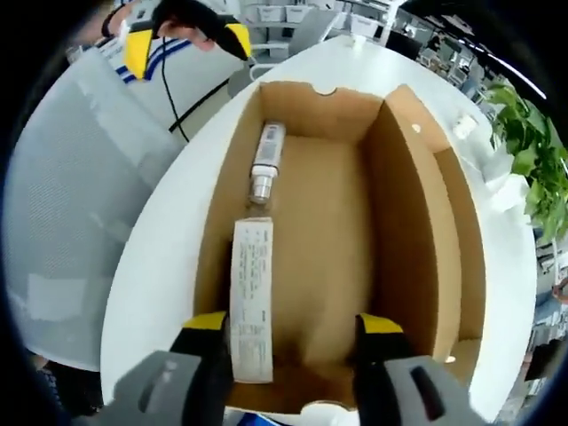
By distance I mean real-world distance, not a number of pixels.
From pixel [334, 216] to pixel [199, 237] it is 15.3 centimeters.
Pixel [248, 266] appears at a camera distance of 11.6 centimeters.
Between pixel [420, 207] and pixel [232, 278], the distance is 15.4 centimeters.
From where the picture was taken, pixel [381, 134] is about 18.8 centimeters away.
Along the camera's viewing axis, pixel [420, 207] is 13.0 centimeters out.
